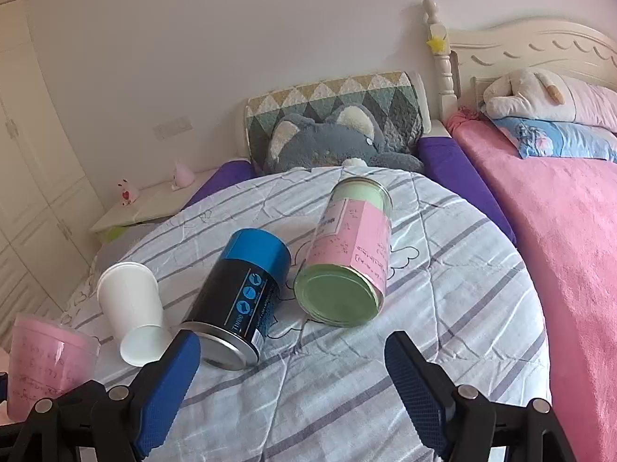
> Measure the green-and-pink tin @ x=350, y=258 to the blue-and-black can @ x=240, y=295, straight line. (Unit: centimeters) Leave out the unit.
8.3
> Which is farther from the spot the photo was taken from, the blue-and-black can @ x=240, y=295 or the grey plush cat @ x=329, y=141?
grey plush cat
> 3 cm of clearance, enough for the green-and-pink tin @ x=350, y=258?
No
> I'm trying to figure out if the green-and-pink tin @ x=350, y=258 or the white paper cup @ x=133, y=309 is closer to the camera. Which?
green-and-pink tin
